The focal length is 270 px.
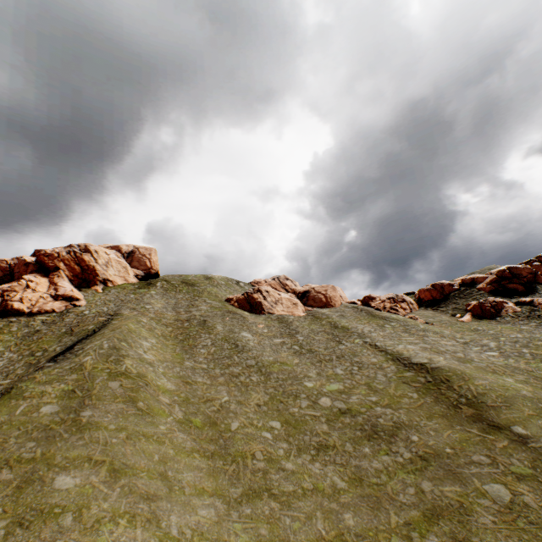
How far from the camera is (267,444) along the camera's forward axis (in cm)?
2102

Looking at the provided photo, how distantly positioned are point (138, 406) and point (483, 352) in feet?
134

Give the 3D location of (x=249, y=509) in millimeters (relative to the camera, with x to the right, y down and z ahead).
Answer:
(-1239, 13676, 15547)

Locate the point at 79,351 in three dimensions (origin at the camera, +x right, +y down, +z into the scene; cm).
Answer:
(-2014, 849, 2845)

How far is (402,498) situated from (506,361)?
85.1 feet

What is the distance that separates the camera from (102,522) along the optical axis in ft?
40.3

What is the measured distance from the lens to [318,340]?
40594mm

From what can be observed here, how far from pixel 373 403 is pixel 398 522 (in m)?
10.8

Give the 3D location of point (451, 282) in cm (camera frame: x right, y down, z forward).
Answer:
(4220, 267, 6325)

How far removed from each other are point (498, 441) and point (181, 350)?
107 ft

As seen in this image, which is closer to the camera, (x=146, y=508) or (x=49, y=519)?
(x=49, y=519)

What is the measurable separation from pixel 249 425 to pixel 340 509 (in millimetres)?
9222

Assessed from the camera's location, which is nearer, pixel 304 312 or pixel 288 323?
pixel 288 323

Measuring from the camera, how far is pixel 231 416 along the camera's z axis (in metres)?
23.9

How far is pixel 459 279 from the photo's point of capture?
64062 millimetres

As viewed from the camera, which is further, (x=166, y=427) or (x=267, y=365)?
(x=267, y=365)

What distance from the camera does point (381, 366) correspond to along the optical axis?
31.9 meters

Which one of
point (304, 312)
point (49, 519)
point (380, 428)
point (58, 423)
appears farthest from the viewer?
point (304, 312)

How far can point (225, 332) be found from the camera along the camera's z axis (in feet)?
138

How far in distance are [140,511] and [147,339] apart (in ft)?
78.5

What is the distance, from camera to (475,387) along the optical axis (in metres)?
25.1

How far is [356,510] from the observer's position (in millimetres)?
15852

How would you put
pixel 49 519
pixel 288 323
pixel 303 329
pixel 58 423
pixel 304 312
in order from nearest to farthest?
1. pixel 49 519
2. pixel 58 423
3. pixel 303 329
4. pixel 288 323
5. pixel 304 312
